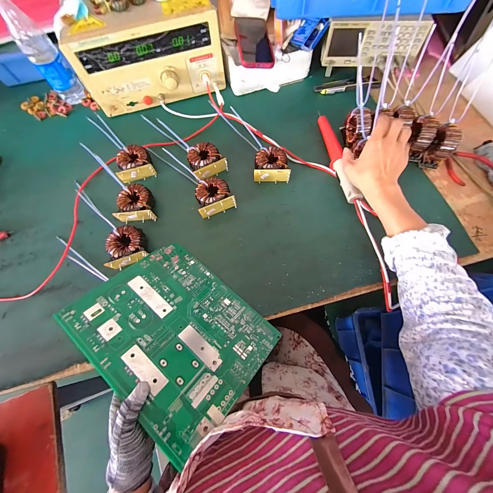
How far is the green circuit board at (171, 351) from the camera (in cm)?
37.7
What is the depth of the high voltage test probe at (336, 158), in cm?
50.2
